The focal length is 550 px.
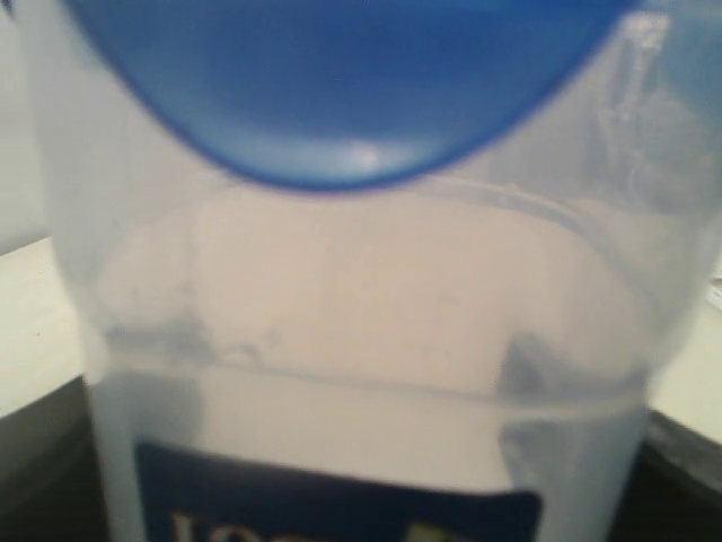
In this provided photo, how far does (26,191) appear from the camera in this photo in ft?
1.65

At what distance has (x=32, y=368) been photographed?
1.126ft

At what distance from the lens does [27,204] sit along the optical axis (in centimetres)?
50.4

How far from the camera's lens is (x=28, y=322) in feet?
1.29

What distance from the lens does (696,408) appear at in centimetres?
30.6

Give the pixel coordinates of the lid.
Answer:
(340, 92)

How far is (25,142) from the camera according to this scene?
495 mm

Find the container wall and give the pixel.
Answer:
(361,338)

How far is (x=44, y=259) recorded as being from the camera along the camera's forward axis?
1.603ft
